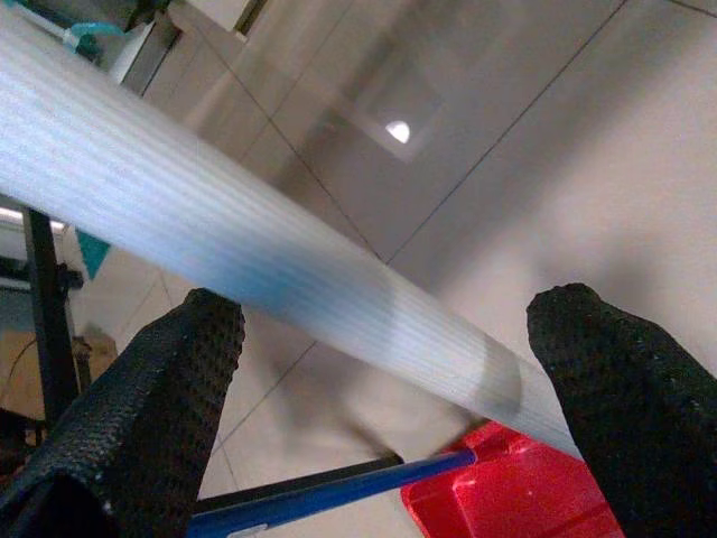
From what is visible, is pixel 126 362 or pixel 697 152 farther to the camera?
pixel 697 152

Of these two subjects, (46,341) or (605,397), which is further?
(46,341)

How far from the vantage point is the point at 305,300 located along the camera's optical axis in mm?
81

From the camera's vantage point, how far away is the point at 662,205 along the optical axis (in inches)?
21.24

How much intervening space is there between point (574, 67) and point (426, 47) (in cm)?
26.6

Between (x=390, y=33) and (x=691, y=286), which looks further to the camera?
(x=390, y=33)

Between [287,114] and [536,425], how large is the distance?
3.113ft

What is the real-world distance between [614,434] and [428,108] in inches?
30.29

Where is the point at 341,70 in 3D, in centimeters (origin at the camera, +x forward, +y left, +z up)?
(88.9, 3.4, 38.2)

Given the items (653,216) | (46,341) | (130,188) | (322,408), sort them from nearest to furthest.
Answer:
(130,188) → (46,341) → (653,216) → (322,408)

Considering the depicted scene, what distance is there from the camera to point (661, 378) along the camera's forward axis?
2.56 inches

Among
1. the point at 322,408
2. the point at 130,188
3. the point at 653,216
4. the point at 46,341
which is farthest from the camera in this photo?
the point at 322,408

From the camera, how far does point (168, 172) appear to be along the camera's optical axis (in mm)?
66

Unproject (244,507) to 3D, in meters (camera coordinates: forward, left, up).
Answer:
(0.318, 0.081, -0.174)

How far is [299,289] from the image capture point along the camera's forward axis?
78 millimetres

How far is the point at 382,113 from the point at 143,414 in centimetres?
82.5

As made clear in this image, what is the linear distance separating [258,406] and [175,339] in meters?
0.842

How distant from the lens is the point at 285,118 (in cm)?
96.7

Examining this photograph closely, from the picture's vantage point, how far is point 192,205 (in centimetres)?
6.8

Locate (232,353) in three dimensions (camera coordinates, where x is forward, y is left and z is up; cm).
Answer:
(9.3, 2.6, -1.9)

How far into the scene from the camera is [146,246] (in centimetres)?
6.9

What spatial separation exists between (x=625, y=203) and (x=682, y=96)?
5.67 inches

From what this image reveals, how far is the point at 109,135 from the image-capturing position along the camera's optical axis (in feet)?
0.206
